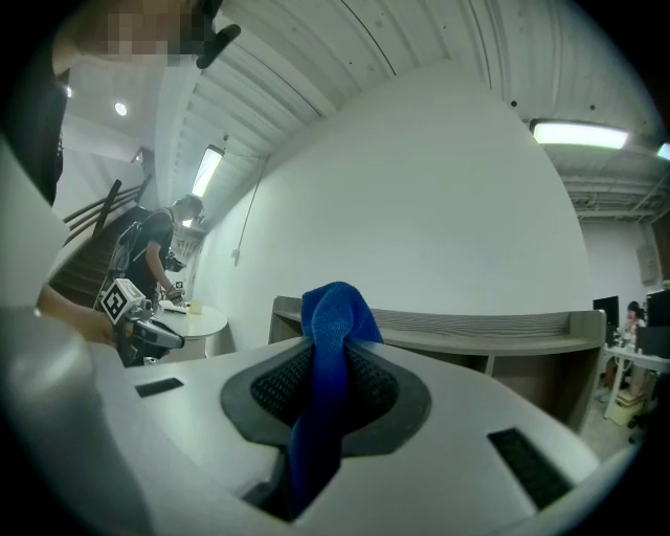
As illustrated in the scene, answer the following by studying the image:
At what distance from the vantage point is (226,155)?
5.074 ft

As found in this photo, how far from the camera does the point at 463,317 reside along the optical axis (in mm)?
311

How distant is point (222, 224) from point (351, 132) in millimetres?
2350

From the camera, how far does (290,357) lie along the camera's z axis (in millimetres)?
73

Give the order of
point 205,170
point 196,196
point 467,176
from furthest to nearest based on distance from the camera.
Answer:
point 196,196 > point 205,170 > point 467,176

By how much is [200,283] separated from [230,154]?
92.63 inches

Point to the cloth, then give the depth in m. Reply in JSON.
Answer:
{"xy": [333, 326], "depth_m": 0.099}

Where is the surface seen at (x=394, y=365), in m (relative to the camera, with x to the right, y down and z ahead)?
(0.028, 0.048, 0.064)

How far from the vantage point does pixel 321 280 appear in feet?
2.096

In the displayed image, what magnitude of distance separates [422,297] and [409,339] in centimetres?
15.2

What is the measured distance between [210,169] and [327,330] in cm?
217.5

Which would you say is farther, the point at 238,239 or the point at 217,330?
the point at 238,239

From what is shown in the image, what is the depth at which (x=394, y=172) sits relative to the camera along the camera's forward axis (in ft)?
1.798

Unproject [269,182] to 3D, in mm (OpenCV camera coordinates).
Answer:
(-592, -748, 1312)

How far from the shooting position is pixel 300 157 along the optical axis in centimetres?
106.4

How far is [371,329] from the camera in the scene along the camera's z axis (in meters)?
0.114

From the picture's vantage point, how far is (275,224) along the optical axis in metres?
1.006

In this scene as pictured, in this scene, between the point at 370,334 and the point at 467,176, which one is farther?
the point at 467,176
